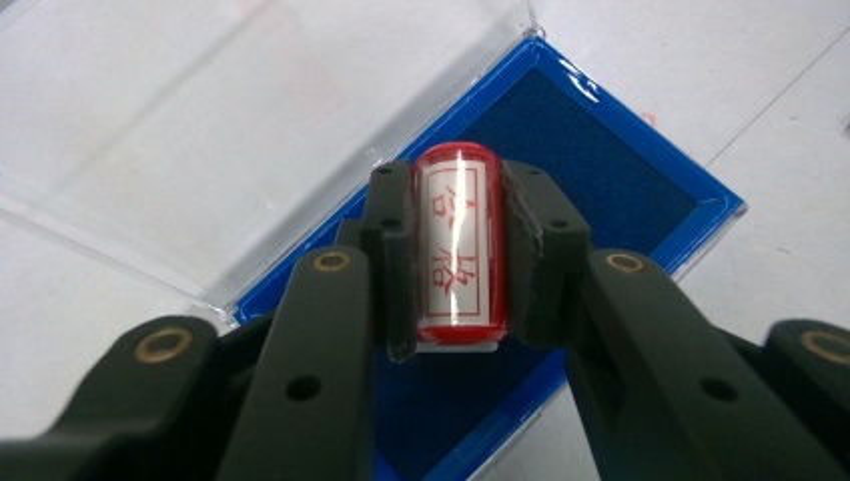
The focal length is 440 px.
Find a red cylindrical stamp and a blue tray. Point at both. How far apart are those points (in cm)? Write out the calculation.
Red cylindrical stamp: pixel (458, 167), depth: about 10.5 cm
Blue tray: pixel (458, 399), depth: about 12.2 cm
Offset across the image: about 6.2 cm
Depth offset = 12.2 - 10.5 = 1.7 cm
Total distance = sqrt(offset across the image^2 + depth offset^2) = sqrt(6.2^2 + 1.7^2) = 6.4 cm
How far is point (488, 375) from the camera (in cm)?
12.2
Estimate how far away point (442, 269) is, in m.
0.100
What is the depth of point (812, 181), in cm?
13.7
